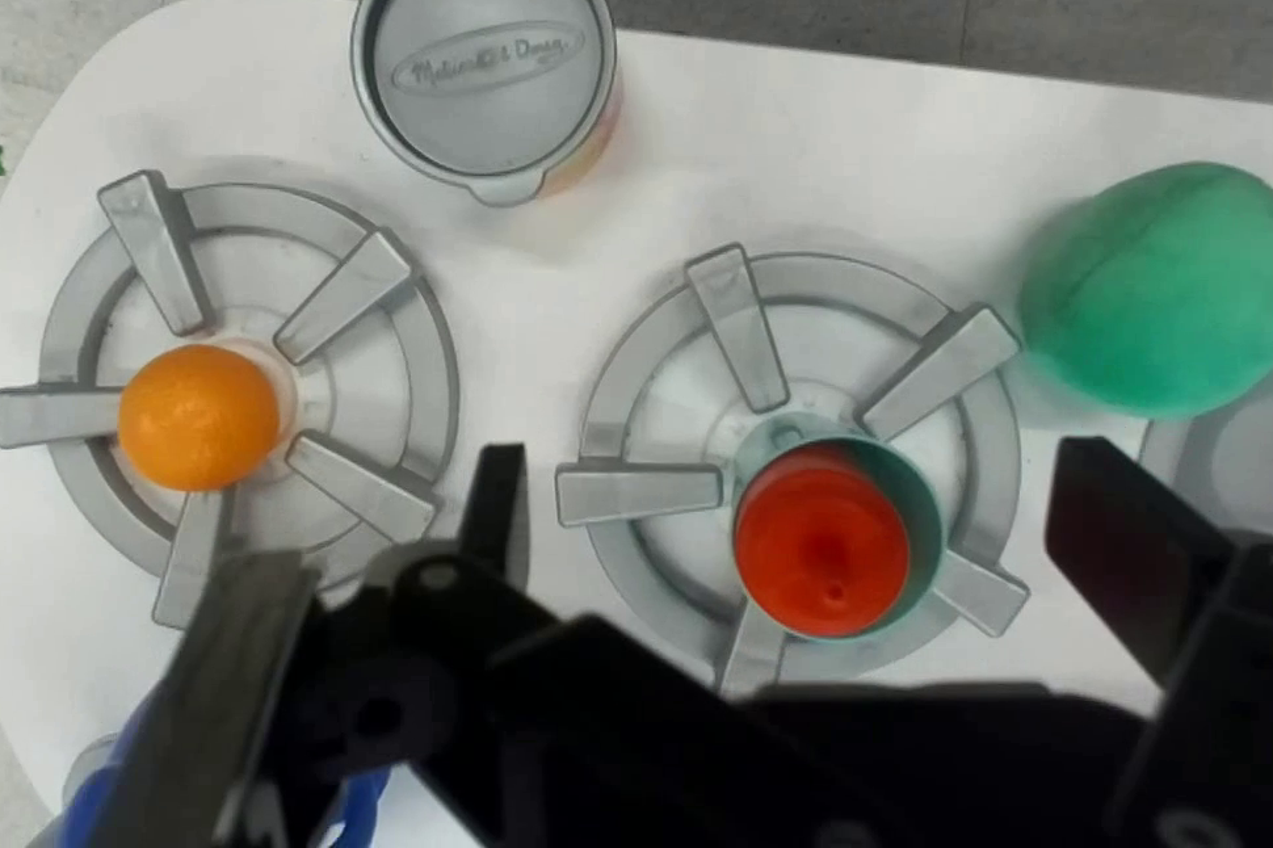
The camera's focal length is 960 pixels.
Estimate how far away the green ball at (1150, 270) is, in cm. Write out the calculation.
Real size ≈ 6.4 cm
Edges: (1089, 200), (1253, 389)
Size in the image = √((1253 − 1089)² + (389 − 200)²) = 250 px
Depth = focal length × real size / size in the image = 960 × 6.4 / 250 = 24.6 cm
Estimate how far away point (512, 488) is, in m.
0.137
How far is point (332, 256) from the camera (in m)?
0.298
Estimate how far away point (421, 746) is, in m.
0.116
